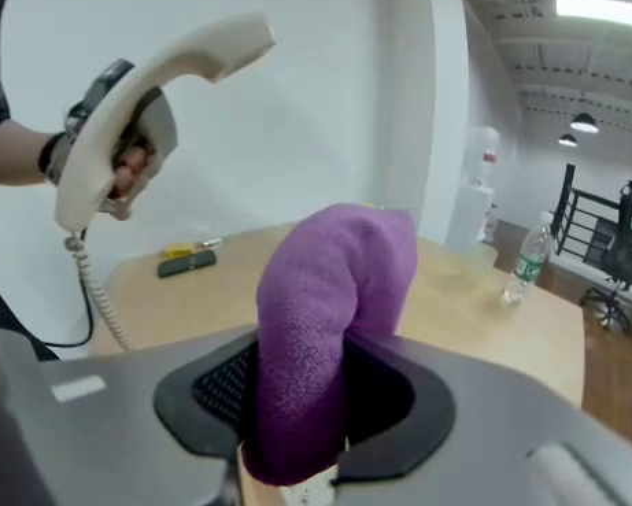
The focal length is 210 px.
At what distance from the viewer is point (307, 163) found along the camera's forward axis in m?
0.809

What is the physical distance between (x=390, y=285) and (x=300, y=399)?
6.8cm

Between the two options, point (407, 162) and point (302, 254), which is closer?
point (302, 254)

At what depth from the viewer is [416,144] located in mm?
948

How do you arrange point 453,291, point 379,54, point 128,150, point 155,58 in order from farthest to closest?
point 379,54 > point 453,291 > point 128,150 > point 155,58

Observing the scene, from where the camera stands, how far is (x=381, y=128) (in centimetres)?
97.1

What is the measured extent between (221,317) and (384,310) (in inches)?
15.17

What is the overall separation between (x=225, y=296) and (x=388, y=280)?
436mm

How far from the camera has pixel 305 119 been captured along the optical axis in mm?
718

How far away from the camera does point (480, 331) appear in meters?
0.363

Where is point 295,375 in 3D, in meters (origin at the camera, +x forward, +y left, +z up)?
(0.081, 0.008, -0.051)

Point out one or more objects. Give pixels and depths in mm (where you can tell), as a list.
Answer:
- handset (129, 98)
- cloth (324, 318): 90 mm

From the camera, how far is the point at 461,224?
1.507 m

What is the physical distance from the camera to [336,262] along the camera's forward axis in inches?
3.95

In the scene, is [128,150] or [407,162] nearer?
[128,150]

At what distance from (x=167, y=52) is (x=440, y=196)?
1395 mm

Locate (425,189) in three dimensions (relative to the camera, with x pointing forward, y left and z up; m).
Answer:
(1.002, -0.588, 0.324)

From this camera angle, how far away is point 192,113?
0.495 metres
